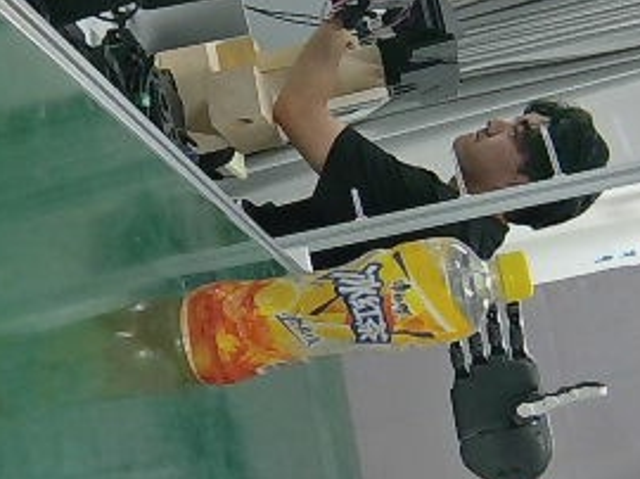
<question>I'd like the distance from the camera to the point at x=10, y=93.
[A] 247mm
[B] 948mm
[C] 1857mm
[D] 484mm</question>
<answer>[D] 484mm</answer>
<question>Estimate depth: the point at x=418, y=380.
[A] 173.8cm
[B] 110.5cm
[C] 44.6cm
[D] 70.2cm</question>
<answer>[A] 173.8cm</answer>
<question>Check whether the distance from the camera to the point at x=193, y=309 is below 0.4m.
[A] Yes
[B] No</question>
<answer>[B] No</answer>
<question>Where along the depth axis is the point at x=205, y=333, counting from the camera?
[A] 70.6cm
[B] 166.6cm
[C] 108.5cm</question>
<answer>[A] 70.6cm</answer>
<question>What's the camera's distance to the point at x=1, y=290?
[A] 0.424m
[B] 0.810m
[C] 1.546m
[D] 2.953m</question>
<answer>[A] 0.424m</answer>
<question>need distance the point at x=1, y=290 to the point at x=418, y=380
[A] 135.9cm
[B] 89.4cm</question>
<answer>[A] 135.9cm</answer>
